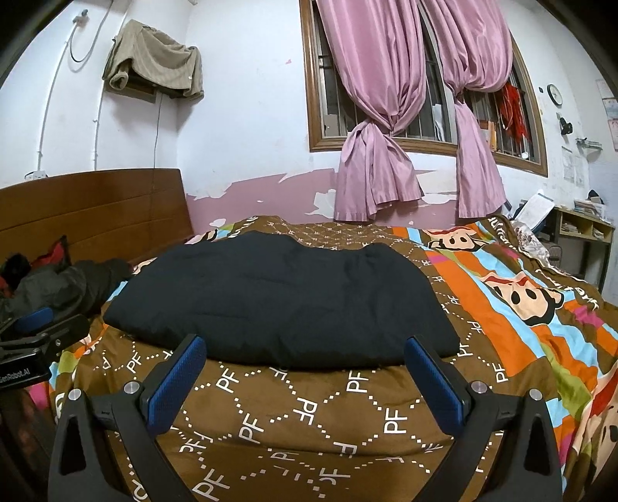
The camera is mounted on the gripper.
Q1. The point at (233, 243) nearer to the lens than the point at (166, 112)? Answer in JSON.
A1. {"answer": true}

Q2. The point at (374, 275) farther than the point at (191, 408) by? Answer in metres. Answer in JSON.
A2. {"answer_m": 0.131}

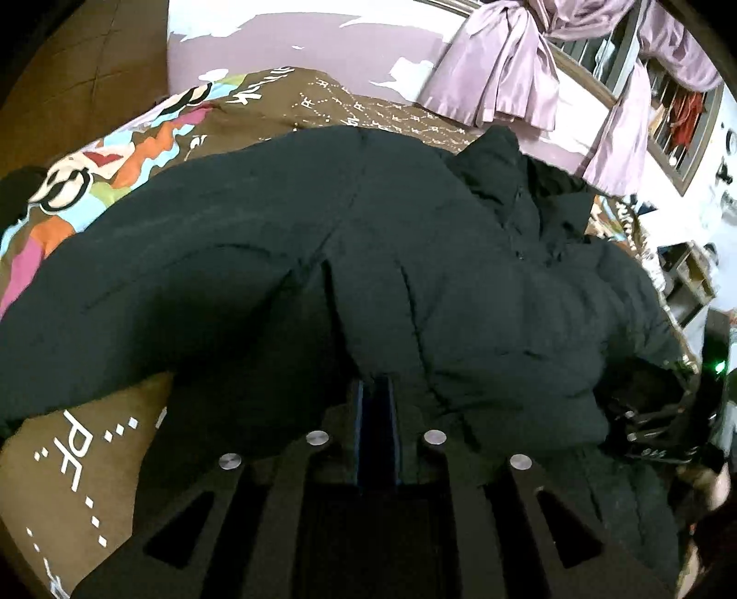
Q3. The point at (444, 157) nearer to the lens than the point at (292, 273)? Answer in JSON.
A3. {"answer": false}

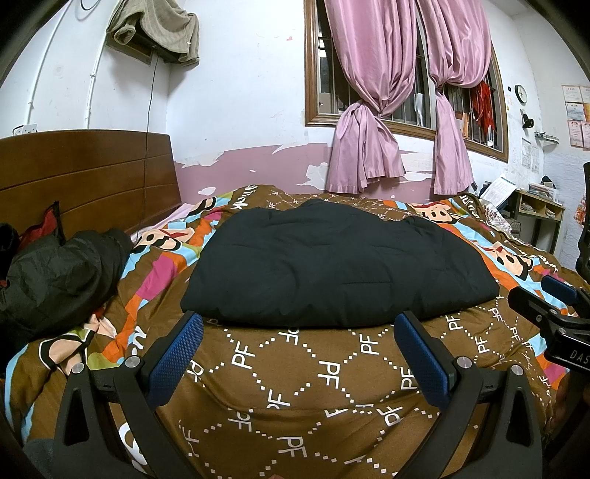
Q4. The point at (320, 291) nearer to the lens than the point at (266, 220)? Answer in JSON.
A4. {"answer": true}

